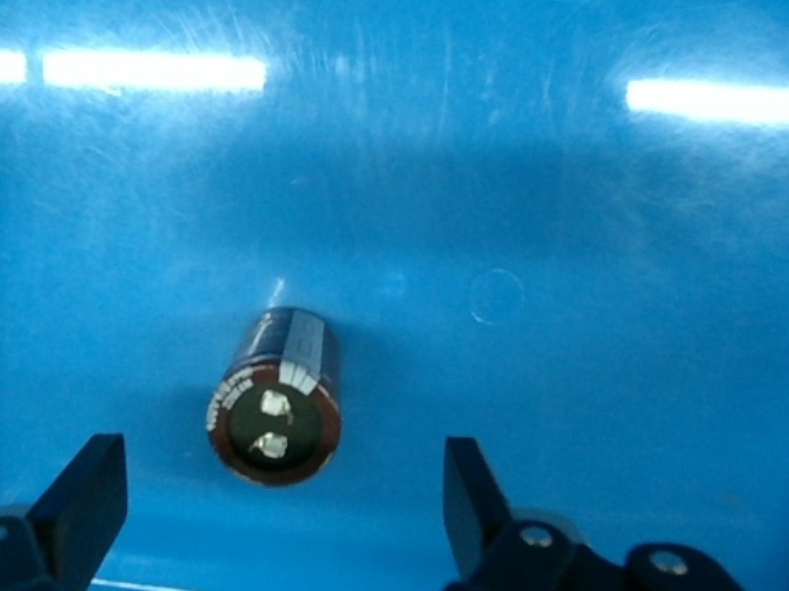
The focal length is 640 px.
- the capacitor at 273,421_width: 2.9 centimeters
